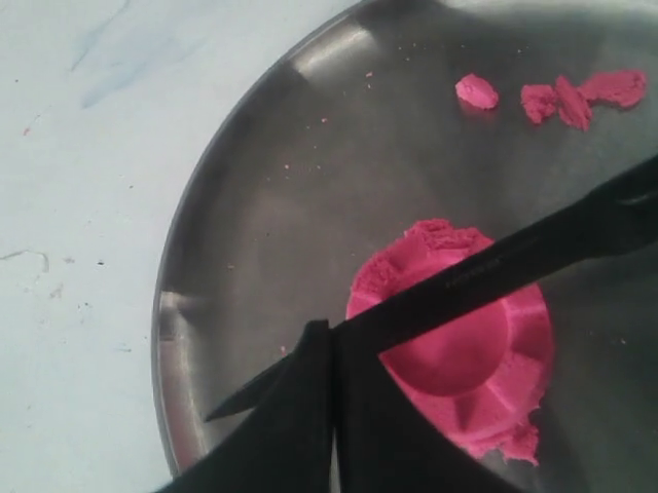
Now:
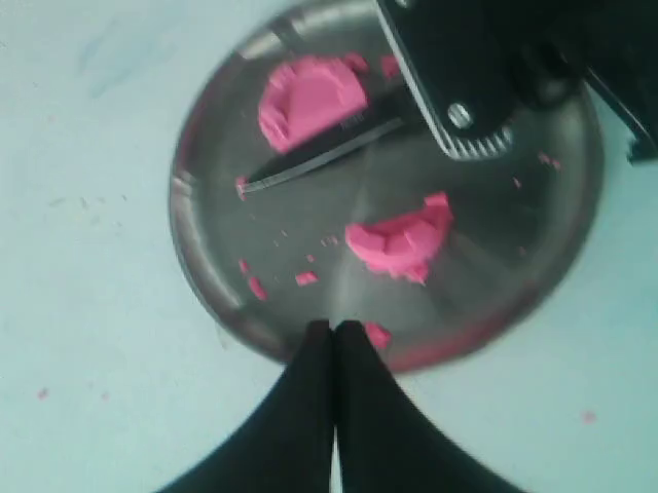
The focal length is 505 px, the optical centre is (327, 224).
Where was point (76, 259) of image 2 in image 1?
[21, 351]
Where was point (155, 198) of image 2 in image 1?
[146, 274]
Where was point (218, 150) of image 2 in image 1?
[247, 213]
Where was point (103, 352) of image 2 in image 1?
out of view
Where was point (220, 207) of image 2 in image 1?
[238, 307]
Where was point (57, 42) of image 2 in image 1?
[59, 38]
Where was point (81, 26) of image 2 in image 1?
[93, 18]
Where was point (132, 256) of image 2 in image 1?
[96, 361]
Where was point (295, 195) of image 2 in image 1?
hidden
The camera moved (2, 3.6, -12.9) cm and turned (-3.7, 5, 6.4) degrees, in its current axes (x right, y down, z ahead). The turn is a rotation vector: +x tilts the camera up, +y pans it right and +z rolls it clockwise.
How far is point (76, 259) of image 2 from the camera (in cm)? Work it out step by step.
Same point in image 1: (21, 351)
Lens distortion: small
With the camera's turn undone = (21, 351) rotated by (3.7, -5, -6.4) degrees = (-21, 360)
Disparity in y = 360 - 259 = 101 px
Pixels from centre = 360 - 224 = 136 px
Depth = (focal length × move down - pixels from centre × move ahead) / disparity = (505 × 3.6 - 136 × (-12.9)) / 101 = (1818 - (-1754.4)) / 101 = 3572.4 / 101 = 35.4 cm
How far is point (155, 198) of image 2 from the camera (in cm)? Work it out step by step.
Same point in image 1: (146, 274)
Lens distortion: small
With the camera's turn undone = (146, 274) rotated by (3.7, -5, -6.4) degrees = (101, 265)
Disparity in y = 265 - 198 = 67 px
Pixels from centre = 265 - 224 = 41 px
Depth = (focal length × move down - pixels from centre × move ahead) / disparity = (505 × 3.6 - 41 × (-12.9)) / 67 = (1818 - (-528.9)) / 67 = 2346.9 / 67 = 35.0 cm
